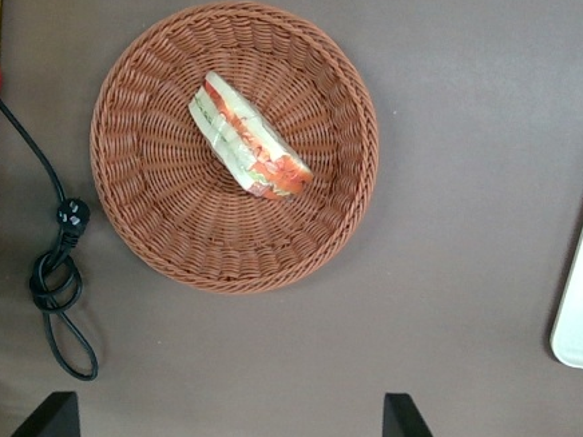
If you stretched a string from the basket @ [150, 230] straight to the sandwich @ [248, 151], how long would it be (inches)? 6.7 inches
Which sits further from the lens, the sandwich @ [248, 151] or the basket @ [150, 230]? Farther: the basket
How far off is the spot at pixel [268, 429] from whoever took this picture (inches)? The camera is 25.2 inches from the spot at pixel [268, 429].
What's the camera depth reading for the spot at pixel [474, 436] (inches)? I'd say 25.0 inches.
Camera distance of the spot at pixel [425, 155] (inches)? The spot at pixel [425, 155] sits about 22.7 inches away.
